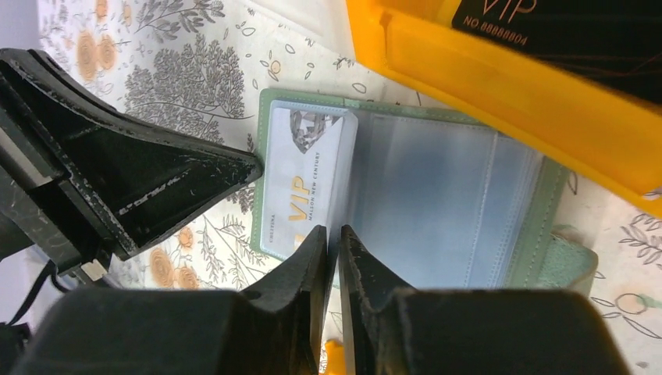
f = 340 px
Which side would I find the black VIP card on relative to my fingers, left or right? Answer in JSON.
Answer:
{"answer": "right"}
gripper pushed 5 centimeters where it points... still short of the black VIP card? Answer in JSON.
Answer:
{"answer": false}
